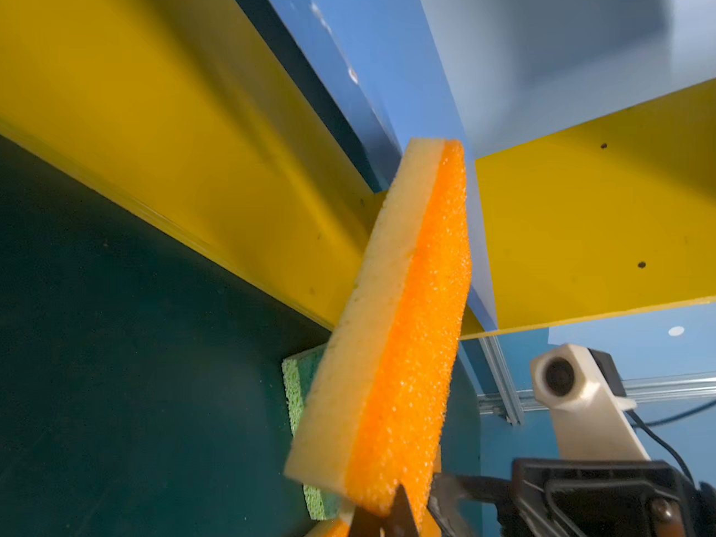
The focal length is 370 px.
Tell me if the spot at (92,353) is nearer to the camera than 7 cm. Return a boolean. False
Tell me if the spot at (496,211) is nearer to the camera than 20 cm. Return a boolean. False
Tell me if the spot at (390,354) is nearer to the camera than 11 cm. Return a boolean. True
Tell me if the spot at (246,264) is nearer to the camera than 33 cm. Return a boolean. True
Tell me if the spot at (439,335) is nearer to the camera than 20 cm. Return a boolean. True
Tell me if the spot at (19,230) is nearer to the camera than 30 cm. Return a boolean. True
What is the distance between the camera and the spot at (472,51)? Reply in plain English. Maybe 44.2 cm.
